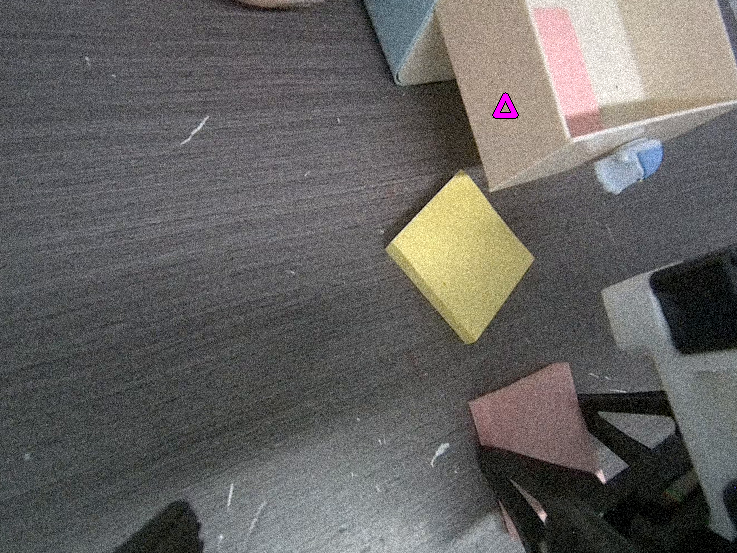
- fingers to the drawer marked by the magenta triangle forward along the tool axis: 5.5 inches
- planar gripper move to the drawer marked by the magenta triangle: 2.6 inches to the right; 3.5 inches up
